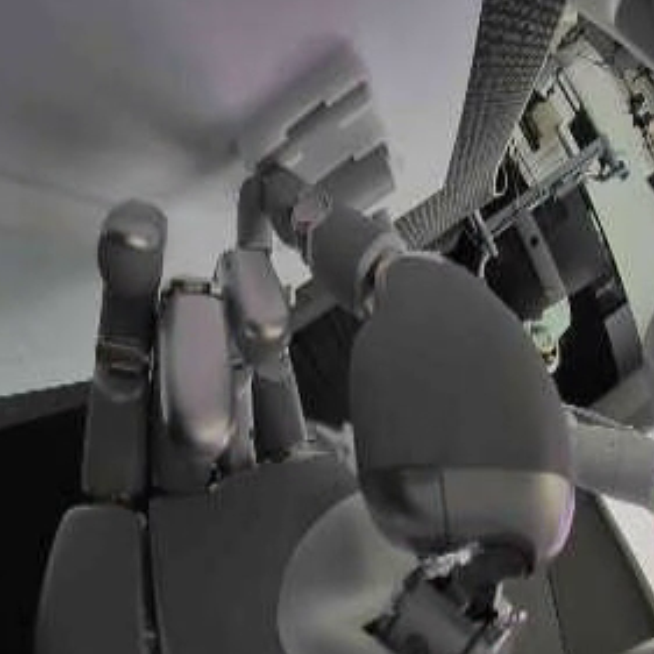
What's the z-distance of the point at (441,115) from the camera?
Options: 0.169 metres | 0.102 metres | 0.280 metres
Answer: 0.169 metres
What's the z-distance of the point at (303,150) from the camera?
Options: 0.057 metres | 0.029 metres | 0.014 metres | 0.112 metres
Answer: 0.112 metres
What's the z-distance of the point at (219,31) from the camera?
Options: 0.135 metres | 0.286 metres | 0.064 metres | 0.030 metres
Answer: 0.064 metres
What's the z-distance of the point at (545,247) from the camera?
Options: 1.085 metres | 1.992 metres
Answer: 1.085 metres
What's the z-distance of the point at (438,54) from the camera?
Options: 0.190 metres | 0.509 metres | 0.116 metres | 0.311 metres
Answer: 0.116 metres
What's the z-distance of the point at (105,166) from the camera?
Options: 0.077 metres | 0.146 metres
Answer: 0.077 metres
